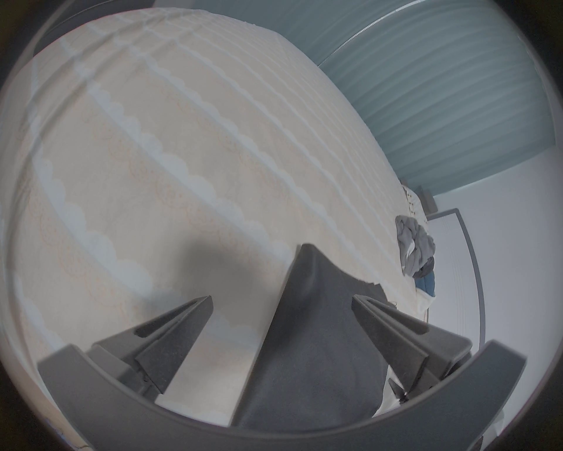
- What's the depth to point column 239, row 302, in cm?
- About 10.2 cm.
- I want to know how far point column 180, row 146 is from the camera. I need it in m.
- About 0.102 m.
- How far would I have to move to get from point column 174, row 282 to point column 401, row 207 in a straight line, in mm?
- About 946 mm.
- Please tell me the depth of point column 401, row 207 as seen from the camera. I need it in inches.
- About 26.8 in.
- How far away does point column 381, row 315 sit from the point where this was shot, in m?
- About 0.061 m.
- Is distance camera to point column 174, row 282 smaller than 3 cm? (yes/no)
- No.
